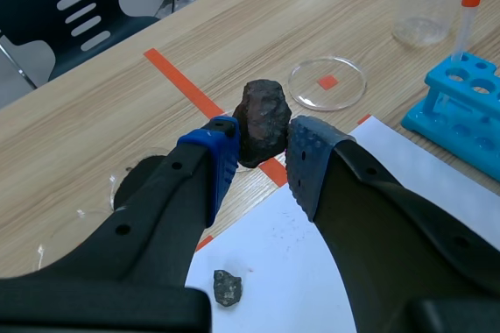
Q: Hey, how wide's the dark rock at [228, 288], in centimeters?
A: Something like 2.3 centimeters.
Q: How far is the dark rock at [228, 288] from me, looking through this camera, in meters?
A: Depth: 0.274 meters.
